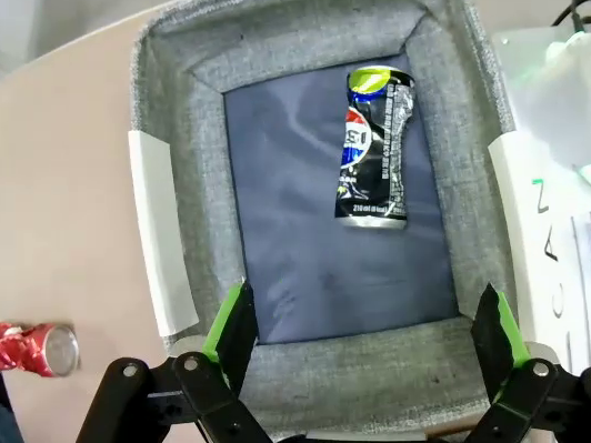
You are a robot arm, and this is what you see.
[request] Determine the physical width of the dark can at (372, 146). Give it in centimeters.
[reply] 4 cm
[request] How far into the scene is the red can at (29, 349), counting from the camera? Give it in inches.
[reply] 11 in
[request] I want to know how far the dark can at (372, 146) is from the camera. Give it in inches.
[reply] 11 in
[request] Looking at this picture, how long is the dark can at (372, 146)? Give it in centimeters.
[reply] 11 cm
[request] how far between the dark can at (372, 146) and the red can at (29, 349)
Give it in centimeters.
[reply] 37 cm
